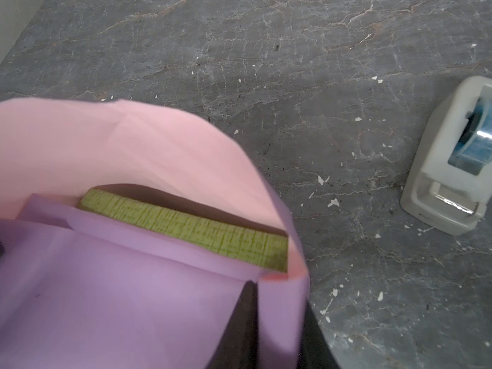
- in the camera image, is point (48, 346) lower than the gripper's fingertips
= yes
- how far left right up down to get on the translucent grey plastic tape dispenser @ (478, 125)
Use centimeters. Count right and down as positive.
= (15.3, -2.8)
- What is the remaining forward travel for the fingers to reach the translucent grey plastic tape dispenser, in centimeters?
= 10.4
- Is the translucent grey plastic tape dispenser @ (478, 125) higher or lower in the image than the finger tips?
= higher
